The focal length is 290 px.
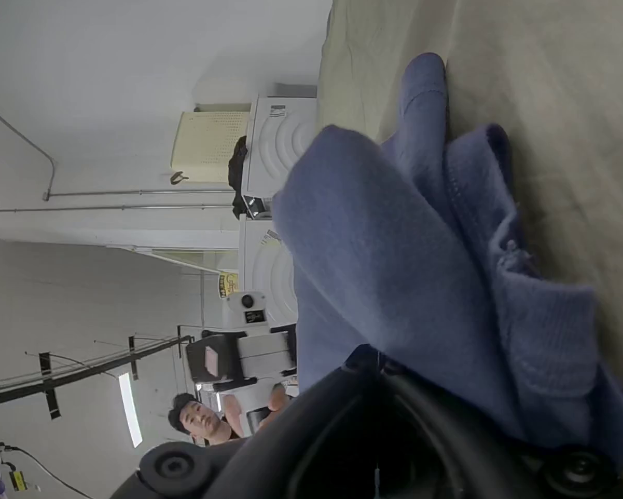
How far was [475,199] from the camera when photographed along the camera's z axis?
0.063m

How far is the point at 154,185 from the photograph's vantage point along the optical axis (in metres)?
2.196

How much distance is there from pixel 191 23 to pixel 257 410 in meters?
1.438

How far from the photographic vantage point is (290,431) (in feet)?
0.216

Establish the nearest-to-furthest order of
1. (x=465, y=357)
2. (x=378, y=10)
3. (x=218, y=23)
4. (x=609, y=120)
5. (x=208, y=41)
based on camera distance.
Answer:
(x=609, y=120) < (x=465, y=357) < (x=378, y=10) < (x=218, y=23) < (x=208, y=41)

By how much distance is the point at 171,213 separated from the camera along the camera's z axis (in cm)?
217.7

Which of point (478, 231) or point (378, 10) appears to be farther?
point (378, 10)

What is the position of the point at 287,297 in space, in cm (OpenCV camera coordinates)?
(-10.5, 19.8, 122.8)

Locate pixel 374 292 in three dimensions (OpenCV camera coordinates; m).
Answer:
(0.015, 0.010, 0.069)

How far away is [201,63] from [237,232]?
4.022 ft

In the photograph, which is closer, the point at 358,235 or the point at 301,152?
the point at 358,235

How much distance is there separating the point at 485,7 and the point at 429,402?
0.370 feet

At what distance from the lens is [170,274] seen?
3593 millimetres

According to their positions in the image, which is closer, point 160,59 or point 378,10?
point 378,10

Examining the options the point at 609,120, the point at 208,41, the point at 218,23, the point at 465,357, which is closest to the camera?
the point at 609,120

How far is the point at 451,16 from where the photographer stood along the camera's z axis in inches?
3.01

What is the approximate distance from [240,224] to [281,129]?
0.496 meters

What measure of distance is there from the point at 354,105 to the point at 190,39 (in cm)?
133.2

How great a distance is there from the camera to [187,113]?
1577 millimetres

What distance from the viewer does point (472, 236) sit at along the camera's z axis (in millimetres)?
64

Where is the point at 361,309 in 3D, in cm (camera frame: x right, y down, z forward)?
(1.3, 1.5, 7.4)

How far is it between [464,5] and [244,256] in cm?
124.4

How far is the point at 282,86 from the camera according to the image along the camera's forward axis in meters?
1.474
